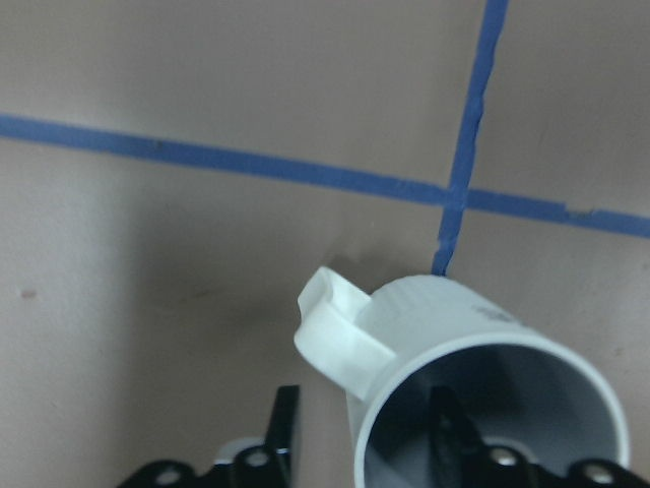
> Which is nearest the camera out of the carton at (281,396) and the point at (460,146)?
This image doesn't seem to have a carton in it.
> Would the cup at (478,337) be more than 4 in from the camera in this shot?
yep
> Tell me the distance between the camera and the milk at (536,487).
The camera can't see the milk from here.
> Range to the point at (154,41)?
roughly 7.9 in
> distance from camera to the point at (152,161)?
roughly 8.3 in
